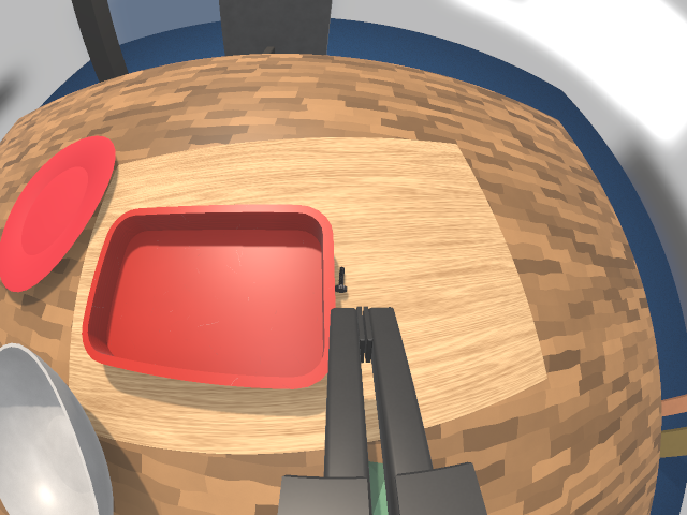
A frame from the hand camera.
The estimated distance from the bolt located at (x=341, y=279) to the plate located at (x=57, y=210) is 14 inches.
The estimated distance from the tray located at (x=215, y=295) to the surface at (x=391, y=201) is 7 inches.
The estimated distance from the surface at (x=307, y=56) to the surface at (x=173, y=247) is 16 inches.
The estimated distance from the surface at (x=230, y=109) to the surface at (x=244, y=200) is 7 inches.
